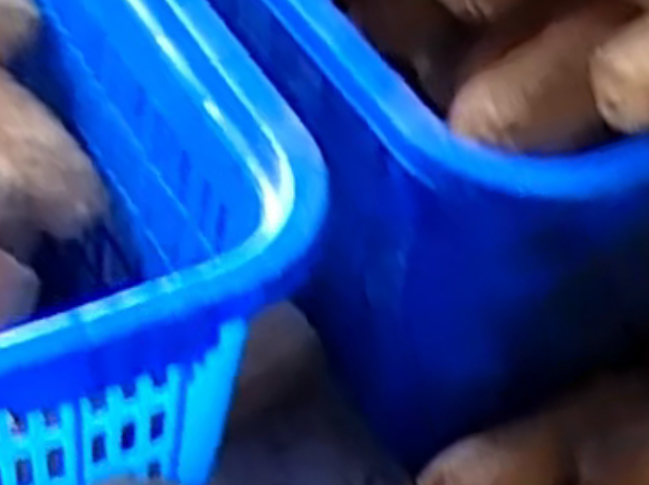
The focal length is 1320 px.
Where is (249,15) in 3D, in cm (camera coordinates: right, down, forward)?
(-5.2, -15.6, 91.5)

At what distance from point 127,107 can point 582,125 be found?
0.301 m

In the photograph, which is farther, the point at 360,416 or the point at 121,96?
the point at 360,416

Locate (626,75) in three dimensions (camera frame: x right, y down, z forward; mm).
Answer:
(170, -94, 772)

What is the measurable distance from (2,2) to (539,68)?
1.307 feet

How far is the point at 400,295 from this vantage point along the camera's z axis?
0.920m

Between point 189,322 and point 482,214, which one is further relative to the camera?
point 482,214

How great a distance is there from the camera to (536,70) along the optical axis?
32.90 inches

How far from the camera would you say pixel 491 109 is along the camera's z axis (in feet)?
2.698

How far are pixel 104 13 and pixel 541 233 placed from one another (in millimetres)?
328

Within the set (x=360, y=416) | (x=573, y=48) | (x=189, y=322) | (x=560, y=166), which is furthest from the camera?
(x=360, y=416)

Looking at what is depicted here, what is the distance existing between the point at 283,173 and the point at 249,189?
74mm

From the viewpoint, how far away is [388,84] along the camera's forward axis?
0.765 meters

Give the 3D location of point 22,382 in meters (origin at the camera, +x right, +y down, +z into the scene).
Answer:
(-0.146, 0.068, 0.631)

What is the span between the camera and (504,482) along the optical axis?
37.88 inches

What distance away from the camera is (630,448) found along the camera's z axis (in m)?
1.001

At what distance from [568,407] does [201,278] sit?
45.2 cm

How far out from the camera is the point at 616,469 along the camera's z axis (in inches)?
39.25

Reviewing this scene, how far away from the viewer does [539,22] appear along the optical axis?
0.890 meters

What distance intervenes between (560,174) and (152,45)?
0.268 metres

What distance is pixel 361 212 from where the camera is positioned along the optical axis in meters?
0.855

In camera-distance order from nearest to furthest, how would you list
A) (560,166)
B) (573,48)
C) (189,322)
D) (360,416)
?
(189,322) → (560,166) → (573,48) → (360,416)

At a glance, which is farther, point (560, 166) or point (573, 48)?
point (573, 48)
